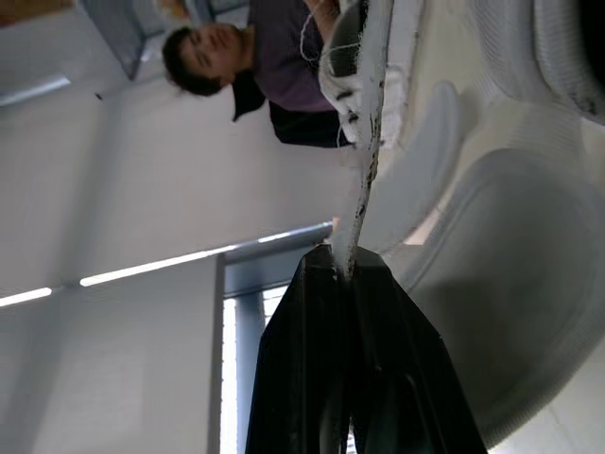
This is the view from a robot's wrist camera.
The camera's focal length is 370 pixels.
How far from the camera would you say the spot at pixel (486, 194) is? A rough figure will do. Say it as you would aloud.
Thirteen centimetres.
Find the depth of the spot at pixel (325, 276). A rough figure will do. Say it as you would aloud.
Seven centimetres.
Which one is farther, camera-wise: the spot at pixel (391, 288) or the spot at pixel (475, 210)?
The spot at pixel (475, 210).
What is the distance between the camera and the spot at pixel (539, 387)? A rough figure will do. Say it as you would aloud.
Eight centimetres.
How much distance separates the camera from the spot at pixel (343, 288)? A rough figure will do. Say it as you would aloud.
Seven centimetres.
